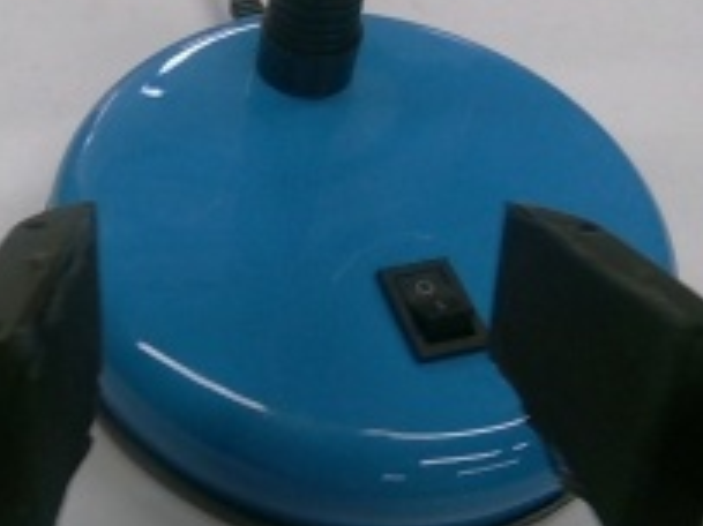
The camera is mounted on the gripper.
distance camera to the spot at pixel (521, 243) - 0.10m.
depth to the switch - 0.15m.
